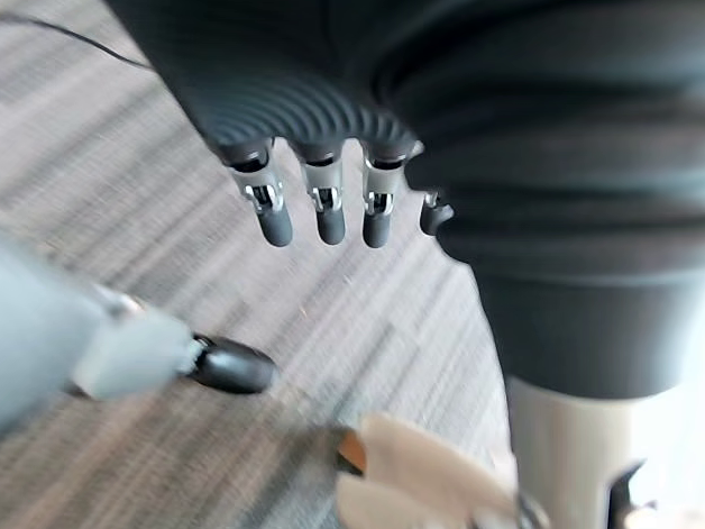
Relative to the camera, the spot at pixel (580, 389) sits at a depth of 6.7 cm.
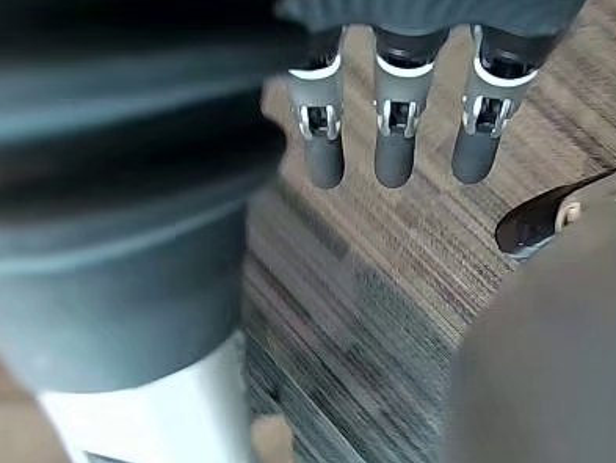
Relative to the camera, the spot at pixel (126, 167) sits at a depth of 6.6 cm.
